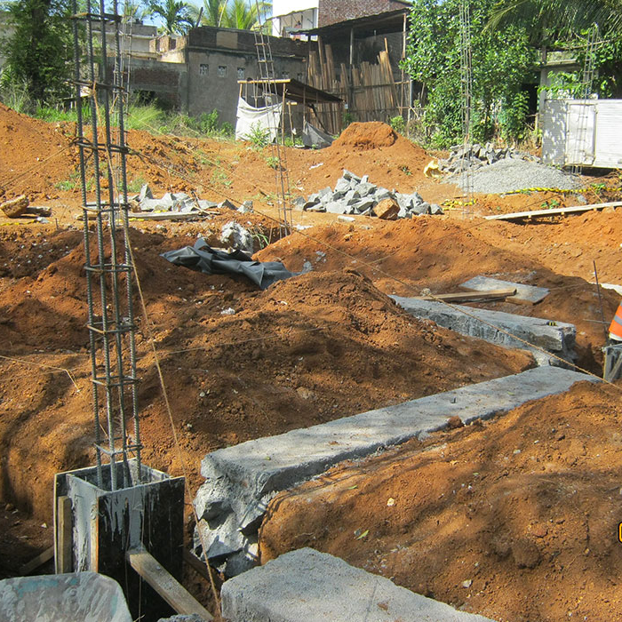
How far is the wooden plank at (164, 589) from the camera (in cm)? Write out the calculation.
Opposite edges: (131, 549), (205, 621)
Physical size ≈ 42.5 cm
Apparent size = √((205 - 131)² + (621 - 549)²) = 103 px
Focal length ≈ 740 px
Distance from the camera = focal length × physical size / apparent size = 740 × 42.5 / 103 = 305.3 cm
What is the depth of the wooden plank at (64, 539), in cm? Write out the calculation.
Opposite edges: (63, 495), (63, 573)
Physical size ≈ 35.9 cm
Apparent size = 573 - 495 = 78 px
Distance from the camera = focal length × physical size / apparent size = 740 × 35.9 / 78 = 340.6 cm
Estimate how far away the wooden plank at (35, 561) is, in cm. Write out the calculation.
Opposite edges: (20, 574), (54, 550)
Physical size ≈ 22.6 cm
Apparent size = √((54 - 20)² + (574 - 550)²) = 42 px
Distance from the camera = focal length × physical size / apparent size = 740 × 22.6 / 42 = 398.2 cm
